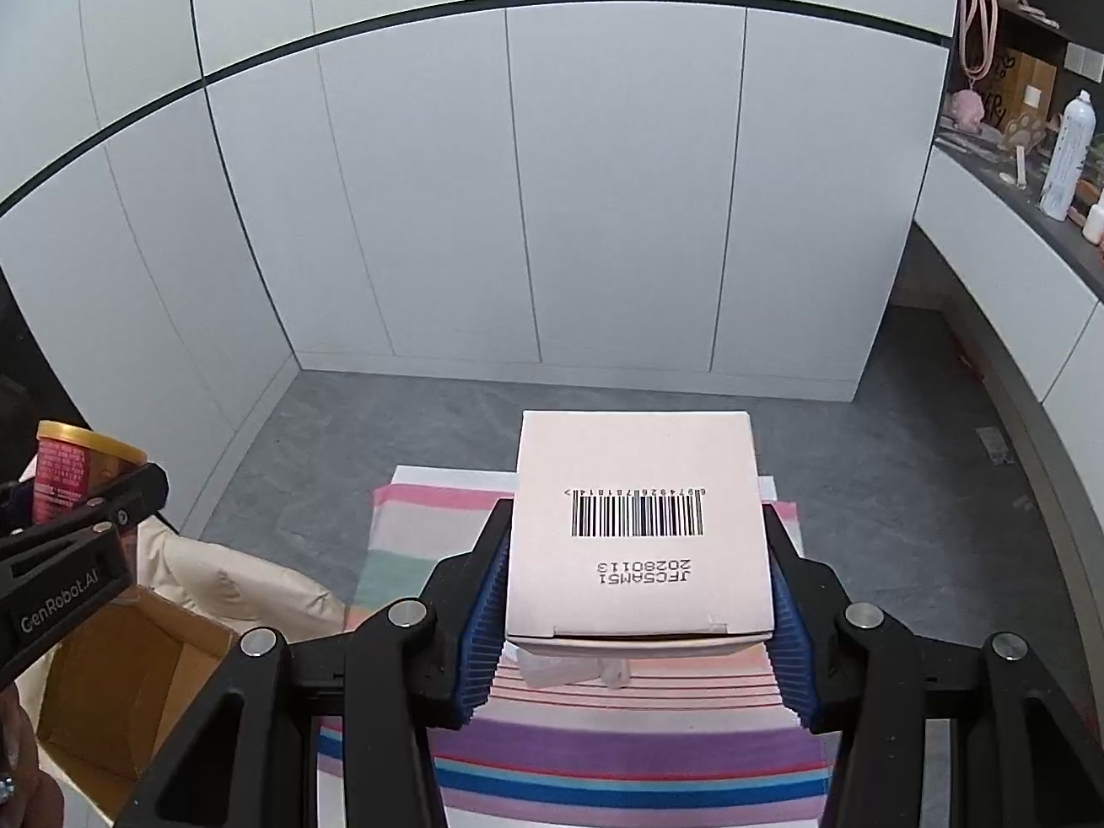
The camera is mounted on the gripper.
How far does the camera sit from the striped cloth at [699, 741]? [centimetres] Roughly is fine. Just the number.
45
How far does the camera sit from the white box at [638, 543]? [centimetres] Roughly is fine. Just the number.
9
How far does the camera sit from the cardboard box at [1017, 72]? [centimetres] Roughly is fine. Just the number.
94
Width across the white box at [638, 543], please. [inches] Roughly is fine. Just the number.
2
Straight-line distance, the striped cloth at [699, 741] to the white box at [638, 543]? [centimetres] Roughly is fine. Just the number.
50
